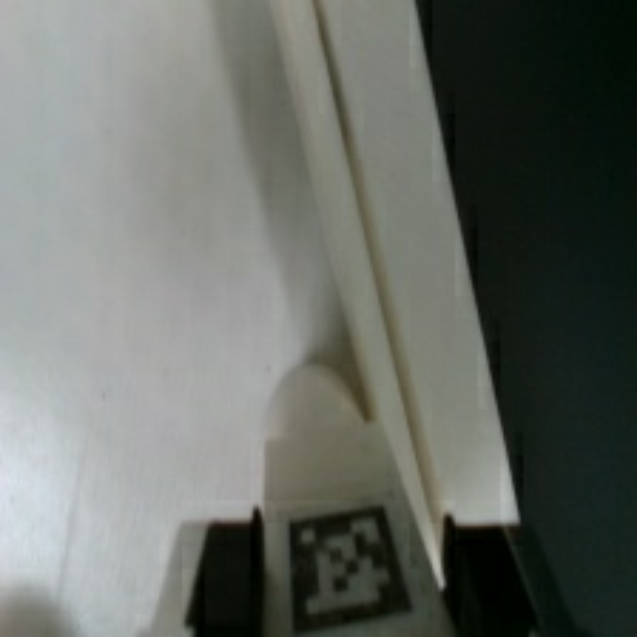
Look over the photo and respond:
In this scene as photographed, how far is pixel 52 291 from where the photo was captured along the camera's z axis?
0.415 feet

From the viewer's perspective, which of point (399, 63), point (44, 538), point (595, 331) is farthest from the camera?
point (595, 331)

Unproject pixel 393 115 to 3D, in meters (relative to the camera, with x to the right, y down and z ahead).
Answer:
(0.017, -0.026, 0.106)

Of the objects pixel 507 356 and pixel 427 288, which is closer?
pixel 427 288

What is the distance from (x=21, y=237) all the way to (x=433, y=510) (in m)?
0.12

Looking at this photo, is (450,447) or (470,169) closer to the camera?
(450,447)

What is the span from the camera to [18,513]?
132 mm

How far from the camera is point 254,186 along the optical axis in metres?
0.13

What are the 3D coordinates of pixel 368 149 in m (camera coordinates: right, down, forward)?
(0.011, -0.022, 0.106)

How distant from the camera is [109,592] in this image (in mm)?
137

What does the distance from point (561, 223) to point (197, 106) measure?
11.9 cm

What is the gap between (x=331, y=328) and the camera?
5.54 inches

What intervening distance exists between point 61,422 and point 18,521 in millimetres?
22

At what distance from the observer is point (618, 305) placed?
0.16 meters

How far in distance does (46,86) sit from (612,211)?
0.18 meters

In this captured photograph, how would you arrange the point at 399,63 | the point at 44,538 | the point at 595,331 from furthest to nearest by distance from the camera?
the point at 595,331 > the point at 44,538 > the point at 399,63

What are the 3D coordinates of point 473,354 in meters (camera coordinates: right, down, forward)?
(0.039, 0.006, 0.117)

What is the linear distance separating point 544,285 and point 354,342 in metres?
0.07

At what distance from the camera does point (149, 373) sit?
0.13m

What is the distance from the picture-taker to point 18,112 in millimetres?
120

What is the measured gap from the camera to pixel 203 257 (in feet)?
0.43

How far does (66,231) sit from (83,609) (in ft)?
0.21

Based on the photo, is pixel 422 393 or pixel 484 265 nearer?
pixel 422 393
